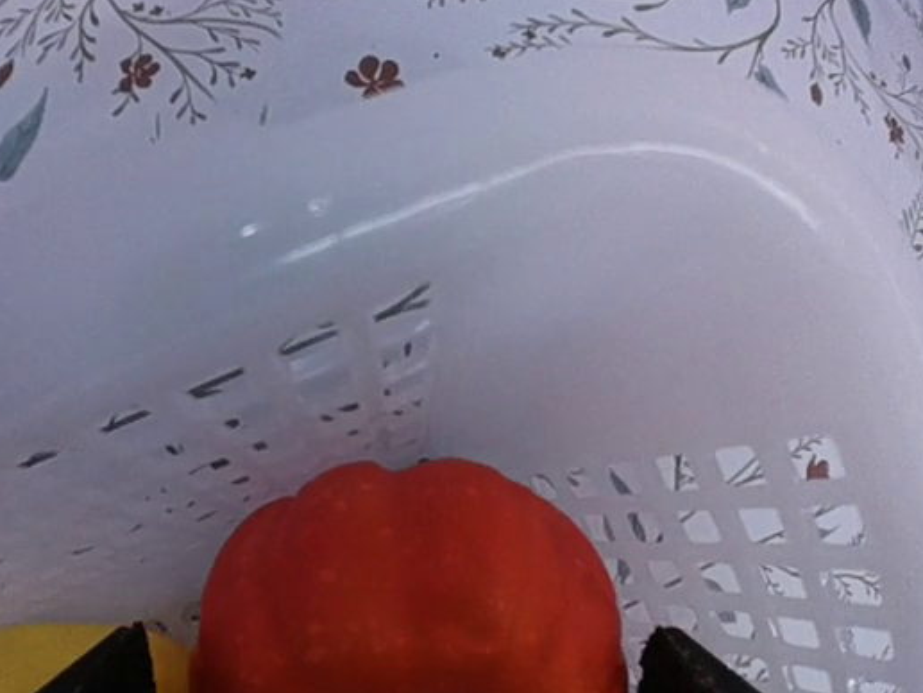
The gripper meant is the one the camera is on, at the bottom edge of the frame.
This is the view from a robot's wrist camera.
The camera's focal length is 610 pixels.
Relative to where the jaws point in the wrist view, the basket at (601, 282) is four centimetres up.
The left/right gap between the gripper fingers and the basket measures six centimetres to the right.
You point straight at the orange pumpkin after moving zero centimetres to the right and two centimetres up.
